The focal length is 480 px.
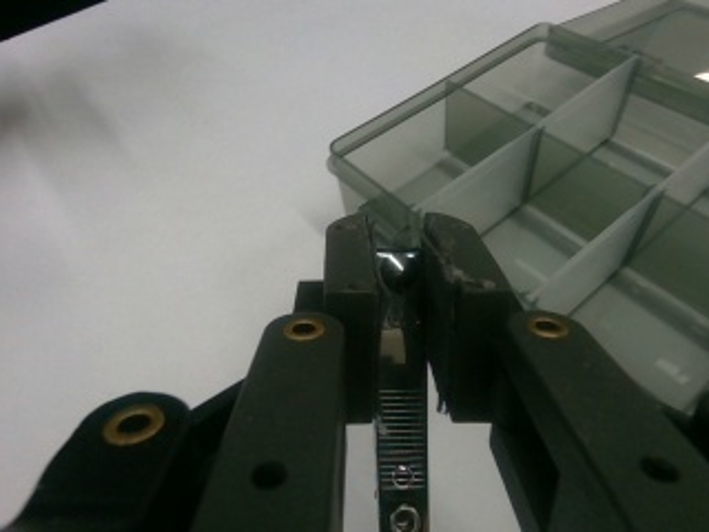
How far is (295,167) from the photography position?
0.815 feet

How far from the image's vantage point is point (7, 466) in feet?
0.562

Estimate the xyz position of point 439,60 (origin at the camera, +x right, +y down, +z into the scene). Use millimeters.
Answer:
(52, -124, 291)

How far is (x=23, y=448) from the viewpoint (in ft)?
0.573

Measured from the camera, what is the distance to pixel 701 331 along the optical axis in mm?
165

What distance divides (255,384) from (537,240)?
0.164 metres

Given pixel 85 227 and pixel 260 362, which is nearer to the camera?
pixel 260 362

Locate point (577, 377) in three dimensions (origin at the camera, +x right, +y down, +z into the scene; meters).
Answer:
(0.029, 0.015, 0.062)

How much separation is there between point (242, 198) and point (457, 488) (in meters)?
0.162

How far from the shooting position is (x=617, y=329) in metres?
0.170

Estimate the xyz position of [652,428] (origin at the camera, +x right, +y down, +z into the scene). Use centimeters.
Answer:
(3.4, 1.9, 5.4)

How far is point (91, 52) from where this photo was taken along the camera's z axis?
0.357 meters

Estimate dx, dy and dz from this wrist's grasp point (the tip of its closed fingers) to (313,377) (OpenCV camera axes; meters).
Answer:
(-0.016, 0.008, -0.048)

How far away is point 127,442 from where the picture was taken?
0.057 metres

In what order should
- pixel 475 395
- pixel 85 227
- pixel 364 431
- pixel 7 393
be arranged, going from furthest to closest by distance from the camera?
pixel 85 227 → pixel 7 393 → pixel 364 431 → pixel 475 395

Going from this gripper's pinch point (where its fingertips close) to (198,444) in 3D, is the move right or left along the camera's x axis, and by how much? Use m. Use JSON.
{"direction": "left", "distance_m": 0.031}

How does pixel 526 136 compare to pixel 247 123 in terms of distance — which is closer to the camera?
pixel 526 136

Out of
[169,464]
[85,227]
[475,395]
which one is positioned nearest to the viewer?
[169,464]

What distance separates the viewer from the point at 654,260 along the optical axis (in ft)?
0.555

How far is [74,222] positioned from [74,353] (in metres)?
0.081

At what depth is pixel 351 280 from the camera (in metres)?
0.083

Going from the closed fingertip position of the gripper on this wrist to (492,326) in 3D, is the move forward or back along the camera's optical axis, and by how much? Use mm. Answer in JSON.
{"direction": "back", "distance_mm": 34}

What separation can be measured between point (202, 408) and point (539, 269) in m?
0.154

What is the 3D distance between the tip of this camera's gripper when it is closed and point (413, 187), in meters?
0.122

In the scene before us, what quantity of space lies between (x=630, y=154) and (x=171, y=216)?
0.221 m

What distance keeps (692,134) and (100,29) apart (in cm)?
40.5
